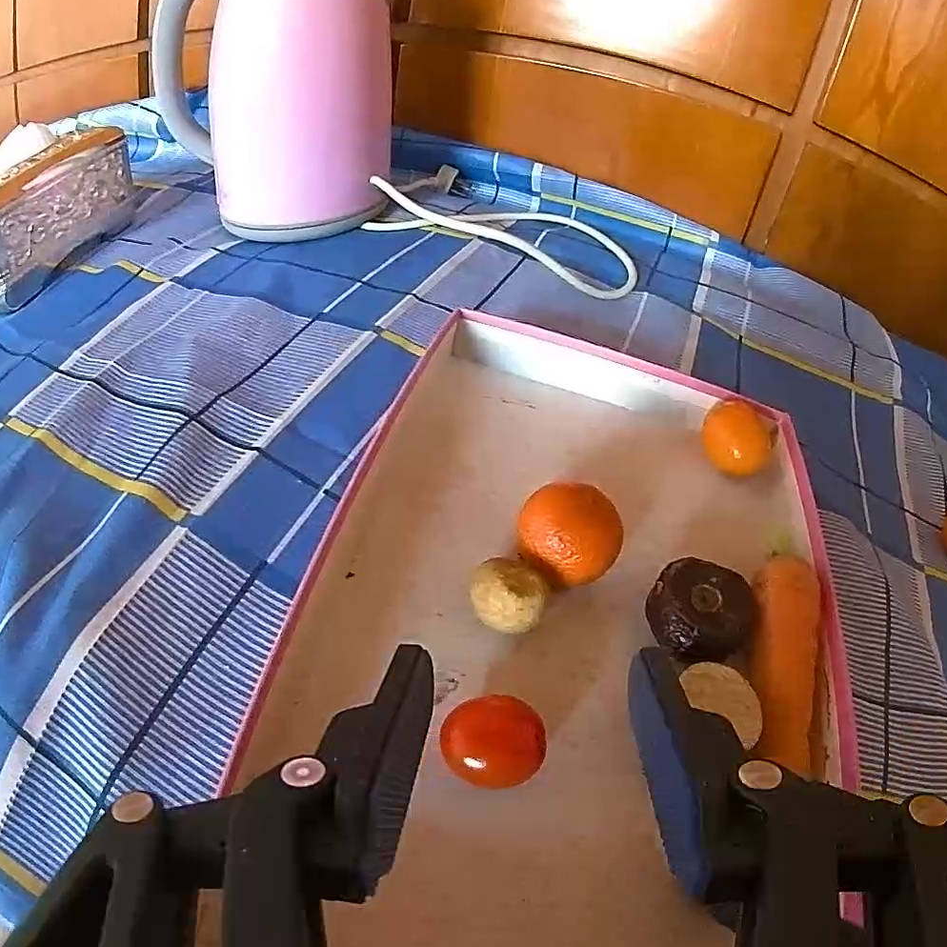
<question>Do you know how wide the bigger orange at 567,524 is? Reply in plain English.</question>
<answer>It's about 0.04 m across.</answer>
<question>What distance separates the tray at 530,933 from the bigger orange at 567,524? Reply in plain English.</question>
<answer>About 0.14 m apart.</answer>
<question>Measure the straight-line distance from the small fruit at 493,739 to the carrot at 783,653. Reply in plain English.</question>
<answer>Looks like 0.11 m.</answer>
<question>From the camera's point of view, is the kettle at 296,141 or the carrot at 783,653 farther away? Reply in plain English.</question>
<answer>The kettle is more distant.</answer>
